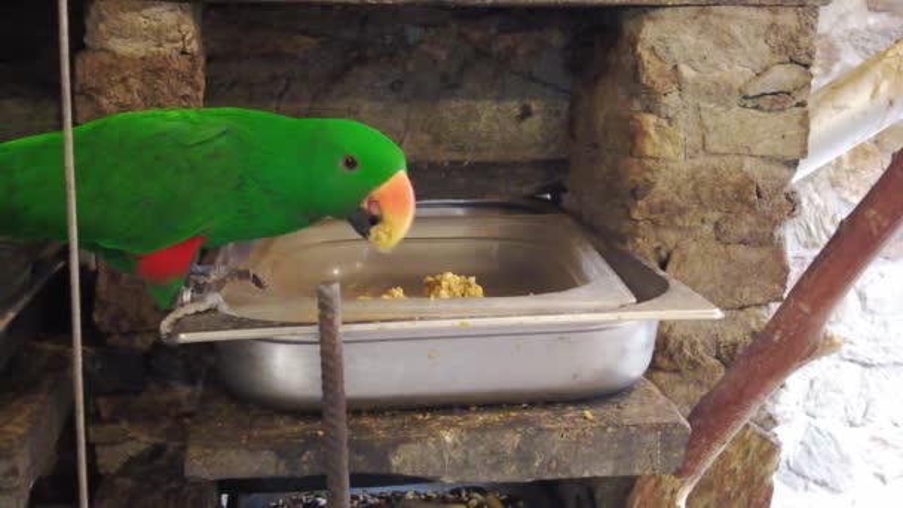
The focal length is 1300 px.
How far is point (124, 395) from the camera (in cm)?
86.3
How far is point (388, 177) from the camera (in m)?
0.644
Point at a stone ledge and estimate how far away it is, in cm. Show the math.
Position in the image: (447, 438)
Edges: (189, 443), (688, 434)
Size in pixels = √((688 − 189)² + (443 − 434)²) = 499 px
True size ≈ 26.8 cm
Depth = focal length × true size ÷ size in pixels = 1300 × 26.8 ÷ 499 = 69.8 cm
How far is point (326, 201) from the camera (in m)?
0.661
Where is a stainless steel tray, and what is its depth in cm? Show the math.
Position in the image: (455, 333)
Edges: (170, 342), (713, 306)
Size in pixels = √((713 − 170)² + (342 − 306)²) = 544 px
True size ≈ 29.1 cm
Depth = focal length × true size ÷ size in pixels = 1300 × 29.1 ÷ 544 = 69.5 cm
